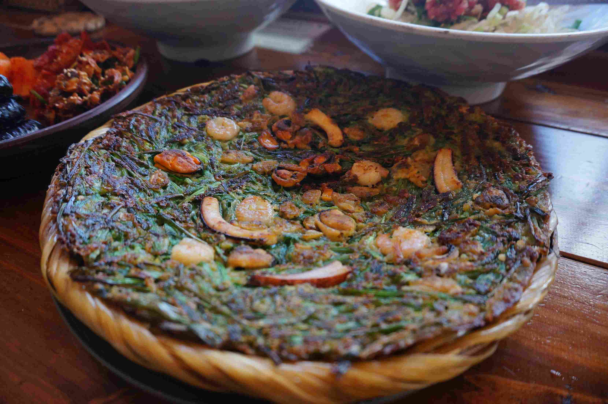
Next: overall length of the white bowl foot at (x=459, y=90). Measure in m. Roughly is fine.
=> 0.09 m.
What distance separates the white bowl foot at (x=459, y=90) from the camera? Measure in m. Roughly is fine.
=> 0.39 m.
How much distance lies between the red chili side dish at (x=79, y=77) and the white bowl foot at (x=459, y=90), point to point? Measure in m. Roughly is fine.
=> 0.27 m.
